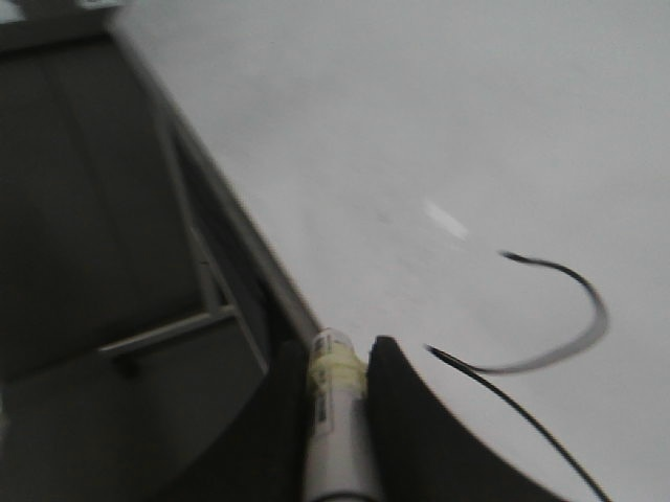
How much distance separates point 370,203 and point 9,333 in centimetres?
110.4

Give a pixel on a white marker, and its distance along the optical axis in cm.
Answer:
[337, 419], 8.9 cm

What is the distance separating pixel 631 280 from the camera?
0.265m

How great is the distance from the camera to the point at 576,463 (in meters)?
0.260

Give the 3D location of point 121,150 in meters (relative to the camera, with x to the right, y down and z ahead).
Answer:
(-0.420, -0.174, 0.996)

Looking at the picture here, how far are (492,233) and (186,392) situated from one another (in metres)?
1.130

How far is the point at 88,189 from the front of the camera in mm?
1022

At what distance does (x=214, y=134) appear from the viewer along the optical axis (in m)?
0.558

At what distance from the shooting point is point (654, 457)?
0.239 metres

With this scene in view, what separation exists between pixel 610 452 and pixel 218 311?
1215mm

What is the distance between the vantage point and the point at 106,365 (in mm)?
1318

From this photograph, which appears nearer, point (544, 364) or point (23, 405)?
point (544, 364)

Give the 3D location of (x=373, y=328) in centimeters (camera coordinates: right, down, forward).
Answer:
(2.4, 6.2, 35.9)

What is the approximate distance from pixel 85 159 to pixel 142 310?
464 millimetres

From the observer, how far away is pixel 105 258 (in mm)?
1153

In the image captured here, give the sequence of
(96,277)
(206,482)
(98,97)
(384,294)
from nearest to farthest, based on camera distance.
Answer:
(206,482), (384,294), (98,97), (96,277)

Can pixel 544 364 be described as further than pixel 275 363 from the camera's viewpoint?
Yes

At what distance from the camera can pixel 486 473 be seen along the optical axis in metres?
0.066
